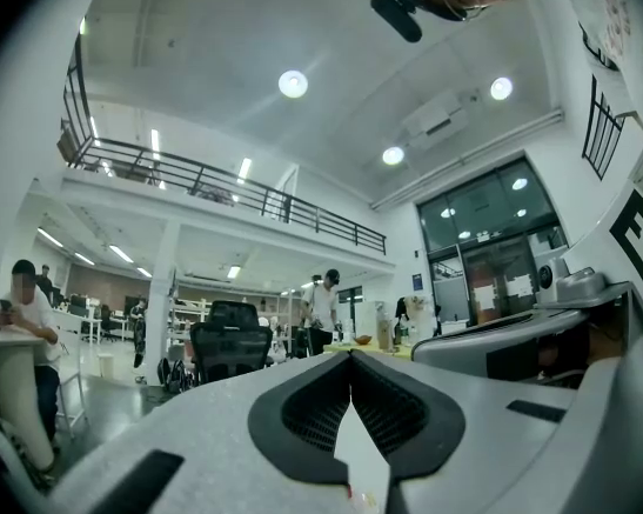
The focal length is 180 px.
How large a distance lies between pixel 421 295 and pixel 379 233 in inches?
95.38

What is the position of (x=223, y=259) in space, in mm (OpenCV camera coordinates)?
(-2313, 43, 4016)

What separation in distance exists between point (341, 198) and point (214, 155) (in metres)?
4.20

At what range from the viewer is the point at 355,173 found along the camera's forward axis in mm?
5493

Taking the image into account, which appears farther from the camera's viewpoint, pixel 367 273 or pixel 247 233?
pixel 367 273

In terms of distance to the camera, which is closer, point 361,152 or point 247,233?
point 247,233

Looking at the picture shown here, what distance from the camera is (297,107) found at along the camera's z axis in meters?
3.49

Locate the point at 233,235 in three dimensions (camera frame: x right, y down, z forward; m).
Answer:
(-1.503, -0.364, 2.916)

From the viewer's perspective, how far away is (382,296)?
548.0 cm

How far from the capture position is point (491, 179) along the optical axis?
3.47 meters

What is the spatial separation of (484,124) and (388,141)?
283.9cm

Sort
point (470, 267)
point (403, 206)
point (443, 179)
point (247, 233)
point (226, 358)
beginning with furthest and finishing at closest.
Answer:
point (403, 206) > point (443, 179) > point (470, 267) > point (247, 233) > point (226, 358)

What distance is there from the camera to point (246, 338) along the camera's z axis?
104.2cm

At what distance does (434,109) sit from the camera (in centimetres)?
293.9

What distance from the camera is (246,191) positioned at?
3749 millimetres

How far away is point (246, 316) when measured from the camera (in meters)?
1.08

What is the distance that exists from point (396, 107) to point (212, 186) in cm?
457.8

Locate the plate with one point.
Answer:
(362,505)
